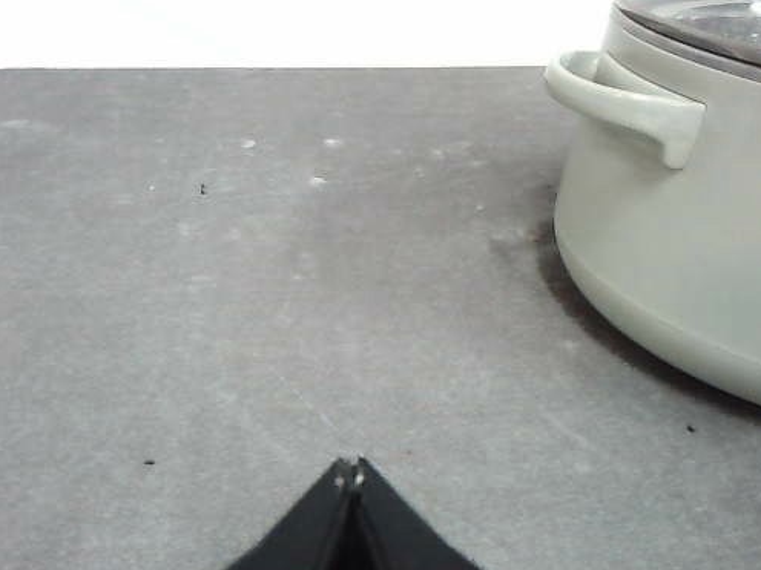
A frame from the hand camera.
> Estimate the distance between the fingertips and the pot at 708,219. A rough figure will do.
20 centimetres
